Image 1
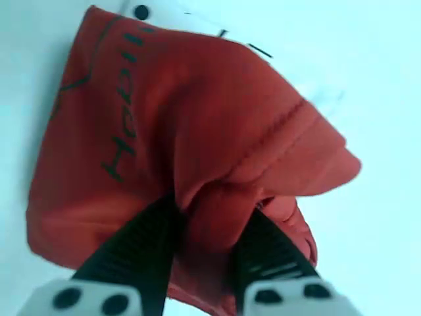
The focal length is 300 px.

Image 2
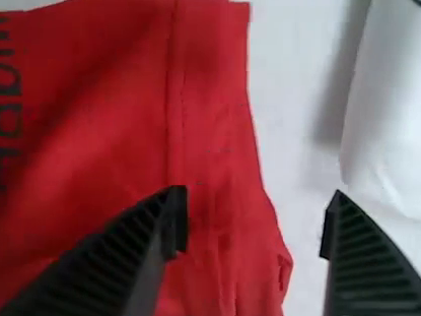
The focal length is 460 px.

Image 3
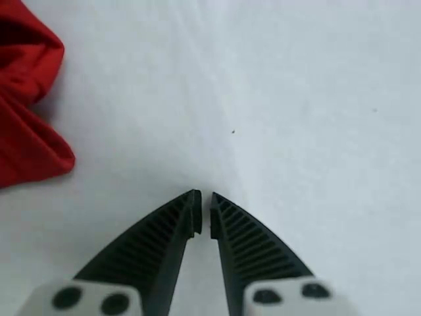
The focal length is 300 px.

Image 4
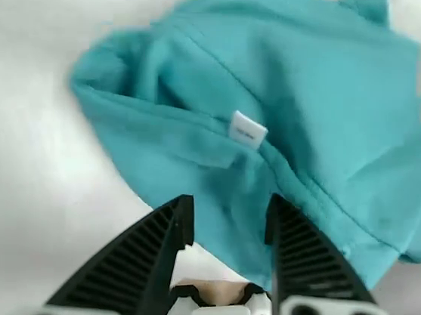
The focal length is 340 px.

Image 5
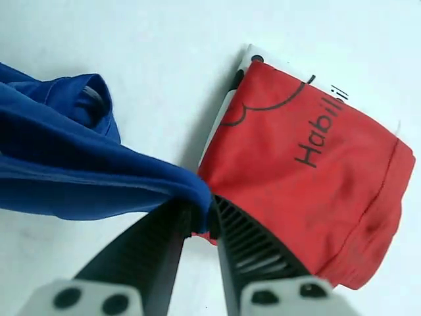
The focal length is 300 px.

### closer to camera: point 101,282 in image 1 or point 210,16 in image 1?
point 101,282 in image 1

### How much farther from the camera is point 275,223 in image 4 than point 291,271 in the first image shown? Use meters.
0.027

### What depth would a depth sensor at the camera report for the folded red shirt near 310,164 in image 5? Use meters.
0.218

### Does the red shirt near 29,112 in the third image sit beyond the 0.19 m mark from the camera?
No.

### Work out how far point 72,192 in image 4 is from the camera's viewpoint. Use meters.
0.213

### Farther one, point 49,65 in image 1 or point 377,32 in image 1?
point 377,32 in image 1

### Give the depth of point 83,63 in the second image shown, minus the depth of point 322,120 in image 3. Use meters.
0.023

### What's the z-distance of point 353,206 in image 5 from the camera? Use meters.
0.225

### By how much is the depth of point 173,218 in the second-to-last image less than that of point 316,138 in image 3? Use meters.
0.026

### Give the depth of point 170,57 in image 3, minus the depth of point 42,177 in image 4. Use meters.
-0.076

